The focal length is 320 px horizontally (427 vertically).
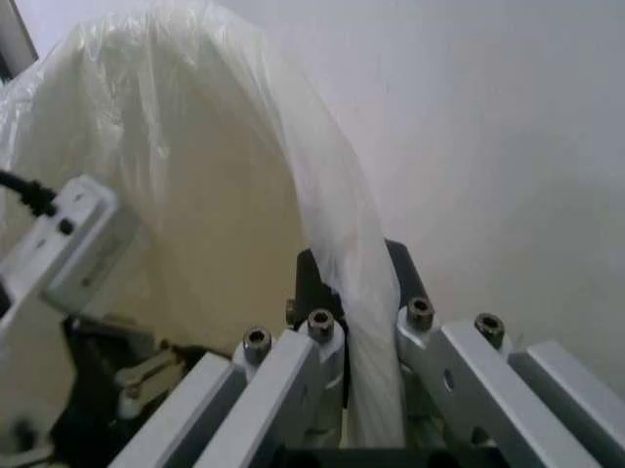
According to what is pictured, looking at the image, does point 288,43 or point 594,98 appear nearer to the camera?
point 594,98

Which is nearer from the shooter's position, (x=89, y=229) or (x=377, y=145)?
(x=89, y=229)

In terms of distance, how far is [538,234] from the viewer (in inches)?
13.36

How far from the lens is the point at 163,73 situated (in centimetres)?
14.6

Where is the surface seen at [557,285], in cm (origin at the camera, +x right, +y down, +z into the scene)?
(27.9, 4.1, 34.8)

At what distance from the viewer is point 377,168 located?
40.1 cm

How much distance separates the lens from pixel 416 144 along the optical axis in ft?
1.207

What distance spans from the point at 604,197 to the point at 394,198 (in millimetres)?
205

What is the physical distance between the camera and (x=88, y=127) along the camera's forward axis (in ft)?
0.544

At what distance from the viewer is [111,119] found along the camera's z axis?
16.3cm

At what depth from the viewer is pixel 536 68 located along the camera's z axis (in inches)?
11.48

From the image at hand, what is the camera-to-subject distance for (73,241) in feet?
0.428

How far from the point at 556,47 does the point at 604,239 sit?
0.153m

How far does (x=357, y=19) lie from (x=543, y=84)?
191mm

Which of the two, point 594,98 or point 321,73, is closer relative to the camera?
point 594,98

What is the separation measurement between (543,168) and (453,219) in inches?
3.78

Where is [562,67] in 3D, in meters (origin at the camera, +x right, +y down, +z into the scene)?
(0.232, -0.115, 0.283)
